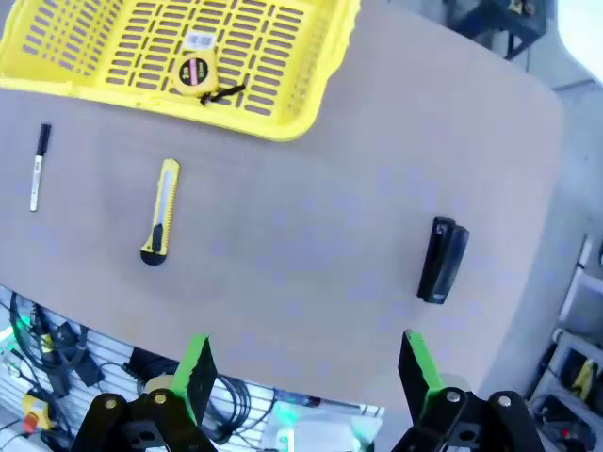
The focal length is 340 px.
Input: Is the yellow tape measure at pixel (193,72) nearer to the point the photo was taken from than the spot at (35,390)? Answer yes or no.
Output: yes
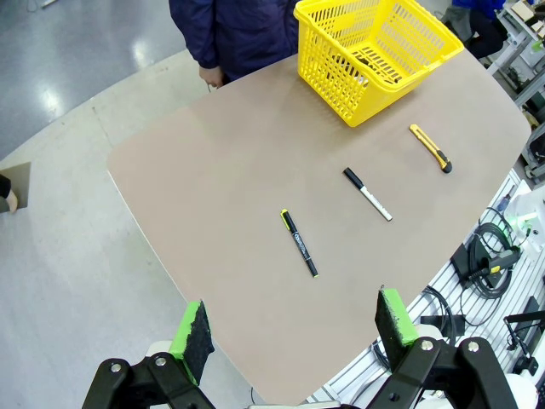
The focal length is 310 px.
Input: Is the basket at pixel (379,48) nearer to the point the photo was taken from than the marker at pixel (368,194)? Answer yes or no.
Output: no
